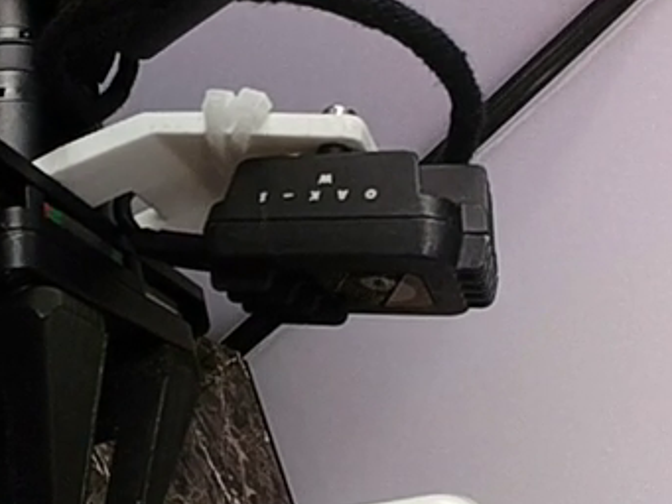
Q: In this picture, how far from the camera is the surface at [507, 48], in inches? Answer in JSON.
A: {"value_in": 34.1}
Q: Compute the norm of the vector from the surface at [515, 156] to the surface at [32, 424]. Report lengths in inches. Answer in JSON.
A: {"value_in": 32.8}
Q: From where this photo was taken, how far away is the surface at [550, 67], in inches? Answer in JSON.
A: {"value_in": 34.4}
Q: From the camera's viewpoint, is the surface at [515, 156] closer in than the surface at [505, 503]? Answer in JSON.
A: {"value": false}
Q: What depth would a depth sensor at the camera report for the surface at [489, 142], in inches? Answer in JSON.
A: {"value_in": 35.8}
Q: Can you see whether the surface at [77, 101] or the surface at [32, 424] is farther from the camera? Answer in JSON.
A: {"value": "surface at [77, 101]"}
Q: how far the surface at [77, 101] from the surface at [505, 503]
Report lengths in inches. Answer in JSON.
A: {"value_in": 25.4}
